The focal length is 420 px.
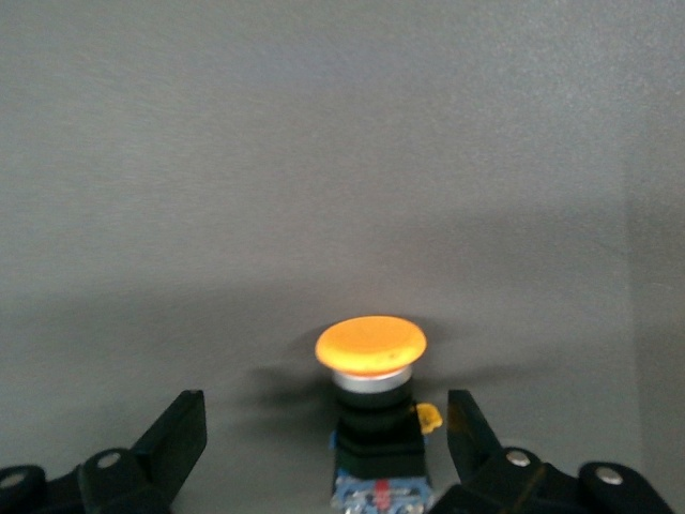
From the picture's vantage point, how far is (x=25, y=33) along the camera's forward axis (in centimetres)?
15.3

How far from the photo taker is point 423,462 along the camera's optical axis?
0.15m

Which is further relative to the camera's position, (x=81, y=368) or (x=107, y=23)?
(x=81, y=368)

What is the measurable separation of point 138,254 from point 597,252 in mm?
183

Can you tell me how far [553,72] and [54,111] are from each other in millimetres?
189

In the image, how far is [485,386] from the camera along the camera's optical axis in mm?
173

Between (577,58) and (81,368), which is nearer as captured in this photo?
(577,58)

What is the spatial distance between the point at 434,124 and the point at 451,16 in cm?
3.8

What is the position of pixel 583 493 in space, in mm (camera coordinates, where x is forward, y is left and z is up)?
(95, -55, -54)

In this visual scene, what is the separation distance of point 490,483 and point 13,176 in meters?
0.20

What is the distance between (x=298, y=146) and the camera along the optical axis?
0.518 feet

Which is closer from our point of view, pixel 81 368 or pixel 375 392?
pixel 375 392

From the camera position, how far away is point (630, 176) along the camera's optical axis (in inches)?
6.19

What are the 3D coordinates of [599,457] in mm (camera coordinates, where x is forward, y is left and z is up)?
(177, -110, -86)

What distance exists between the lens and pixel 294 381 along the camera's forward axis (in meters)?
0.17

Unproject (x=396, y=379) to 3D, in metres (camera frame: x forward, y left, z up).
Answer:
(0.147, -0.018, -0.043)

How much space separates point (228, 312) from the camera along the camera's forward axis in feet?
0.56

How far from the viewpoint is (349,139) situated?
157mm

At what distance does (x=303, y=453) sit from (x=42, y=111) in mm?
174

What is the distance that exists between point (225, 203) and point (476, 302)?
108 millimetres

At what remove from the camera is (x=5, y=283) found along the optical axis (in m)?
0.17
